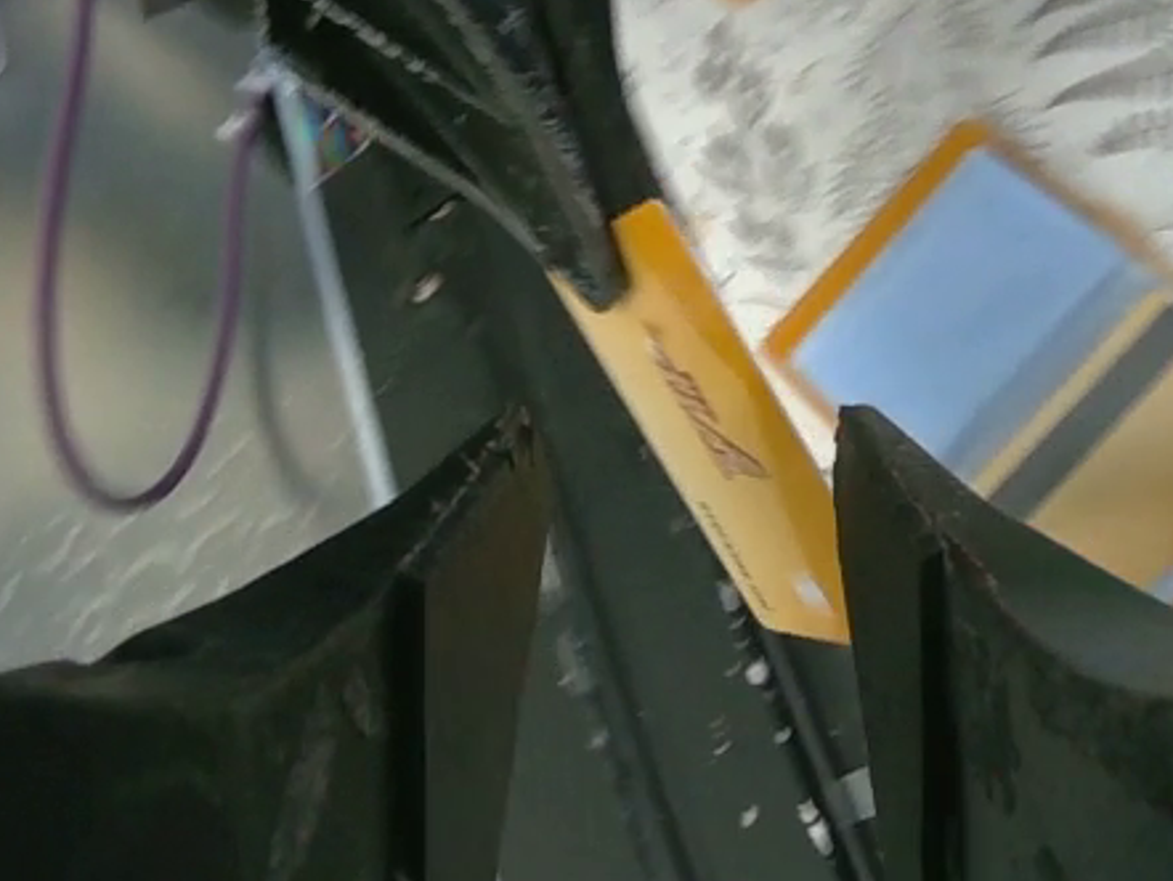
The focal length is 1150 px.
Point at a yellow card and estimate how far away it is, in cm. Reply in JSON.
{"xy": [720, 415], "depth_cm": 19.4}
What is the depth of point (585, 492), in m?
0.411
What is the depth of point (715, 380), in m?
0.192
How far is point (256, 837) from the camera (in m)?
0.056
